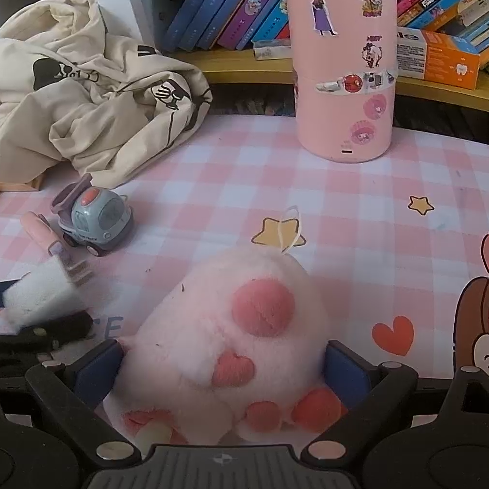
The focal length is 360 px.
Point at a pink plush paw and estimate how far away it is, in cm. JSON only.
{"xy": [232, 324], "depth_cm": 10.9}
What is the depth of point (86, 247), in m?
0.267
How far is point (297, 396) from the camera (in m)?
0.108
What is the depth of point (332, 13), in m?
0.184
